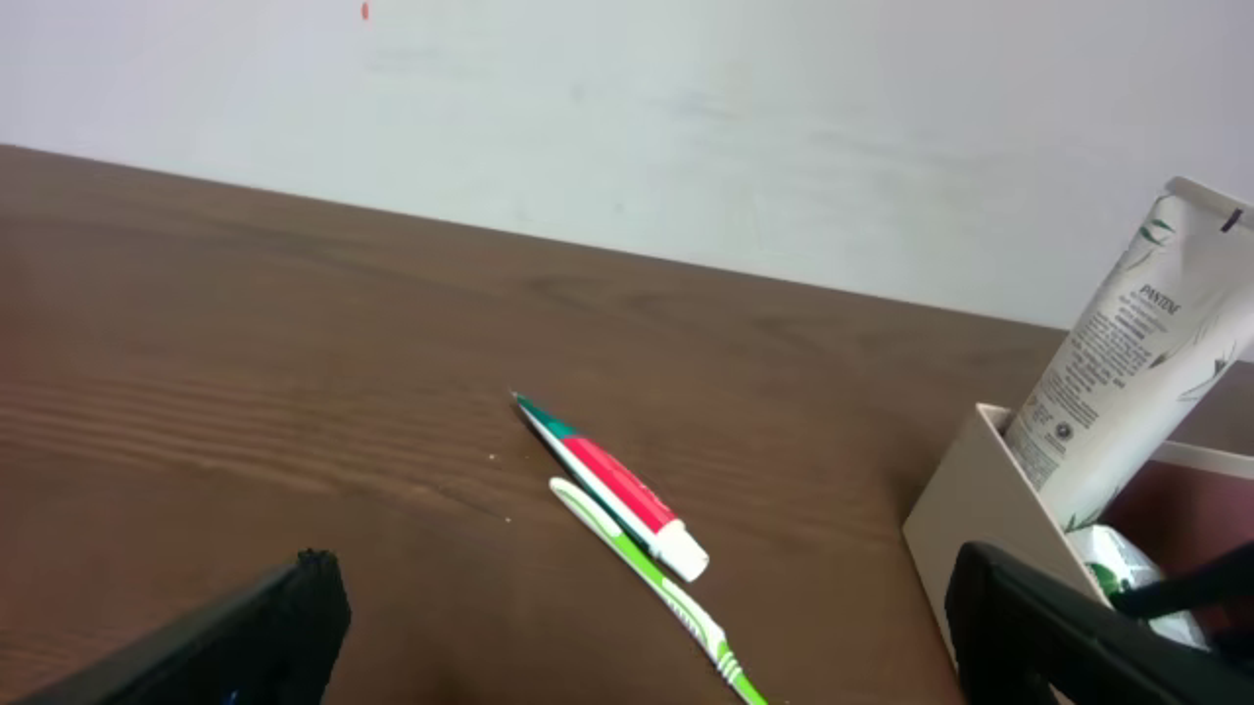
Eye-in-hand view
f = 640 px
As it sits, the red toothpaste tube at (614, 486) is 0.8 inches tall.
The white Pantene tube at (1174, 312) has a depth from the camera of 9.6 inches.
